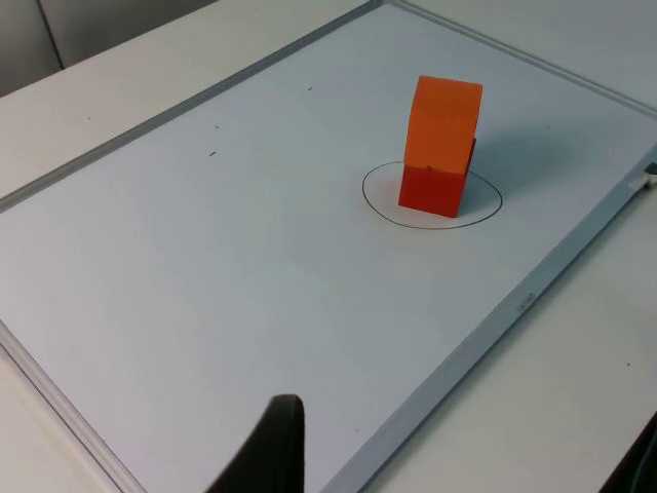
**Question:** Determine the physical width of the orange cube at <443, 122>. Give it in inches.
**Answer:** about 2.0 inches

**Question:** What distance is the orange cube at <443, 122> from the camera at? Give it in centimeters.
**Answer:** about 46.9 centimeters

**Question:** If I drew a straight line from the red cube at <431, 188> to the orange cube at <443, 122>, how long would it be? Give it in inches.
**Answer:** about 2.5 inches

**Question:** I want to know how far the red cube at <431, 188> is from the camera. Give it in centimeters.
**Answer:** about 51.6 centimeters

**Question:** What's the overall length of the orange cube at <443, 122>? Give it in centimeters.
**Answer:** about 11.1 centimeters

